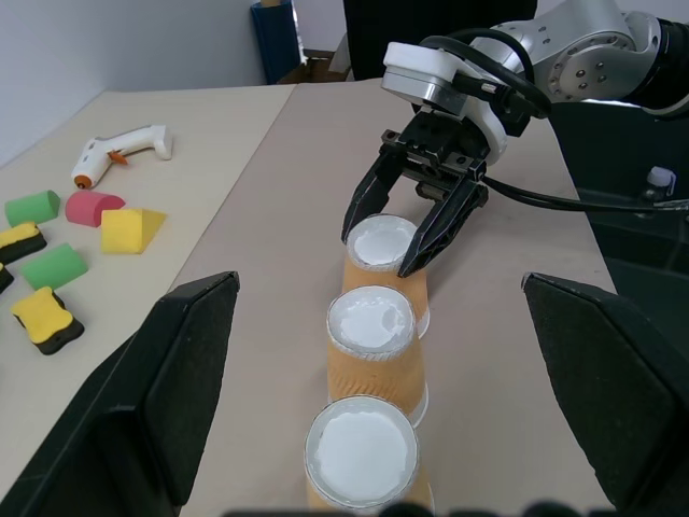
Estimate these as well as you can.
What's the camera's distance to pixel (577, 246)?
roughly 38.1 centimetres
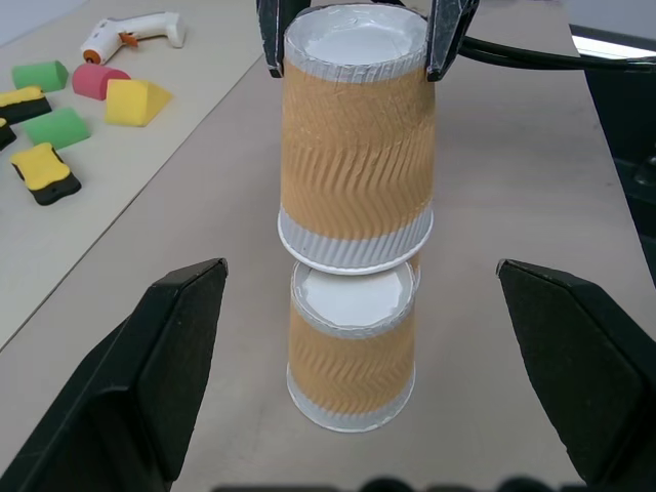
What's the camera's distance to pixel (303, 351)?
roughly 17.8 centimetres
